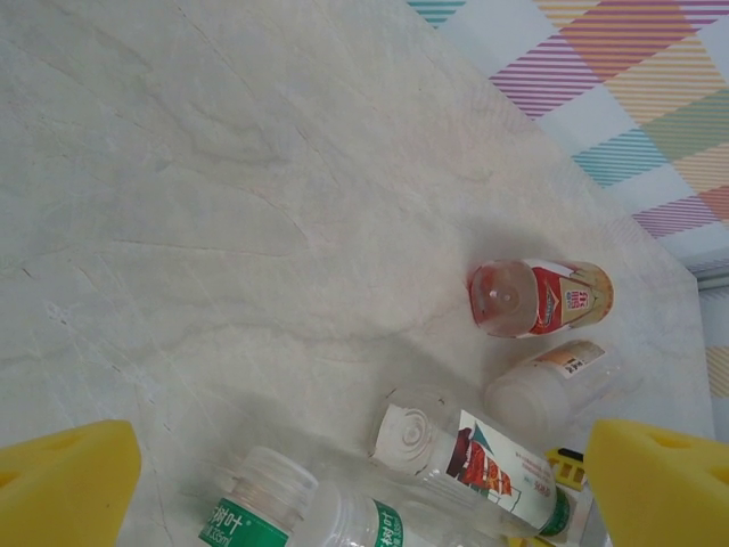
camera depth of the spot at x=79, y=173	22.7 centimetres
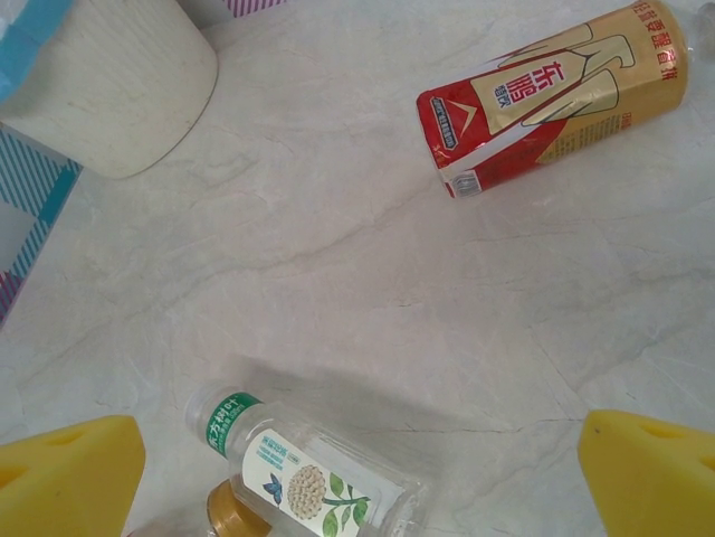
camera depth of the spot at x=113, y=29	40.8 centimetres
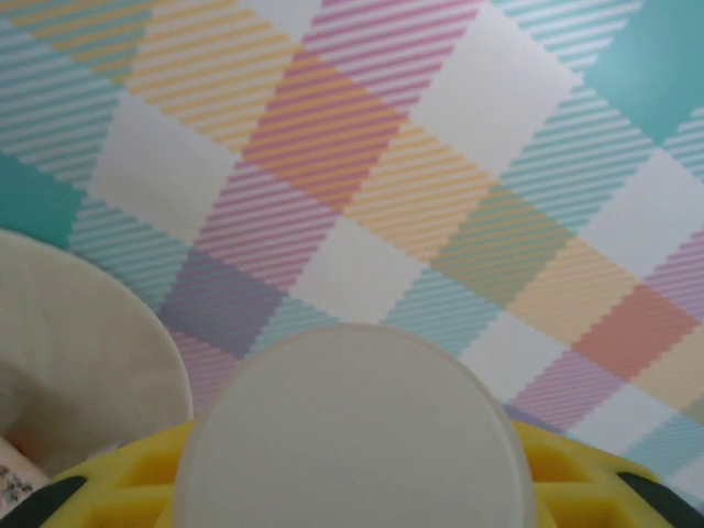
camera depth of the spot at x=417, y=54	28.8 centimetres
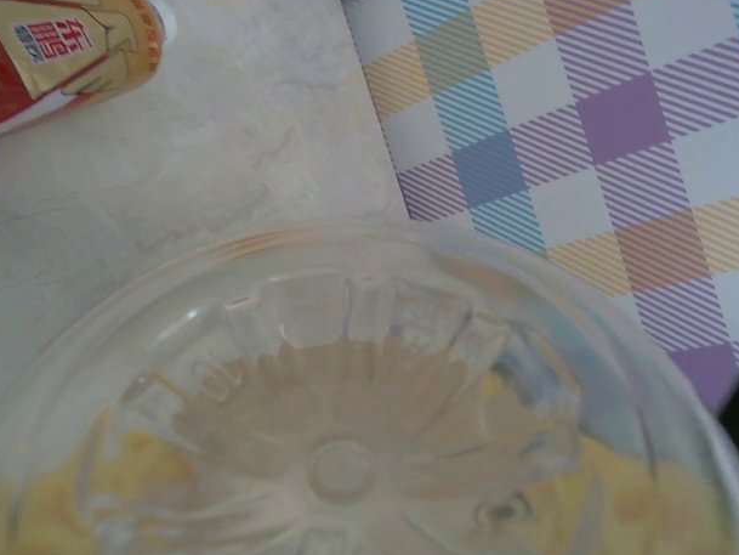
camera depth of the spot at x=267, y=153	44.0 centimetres
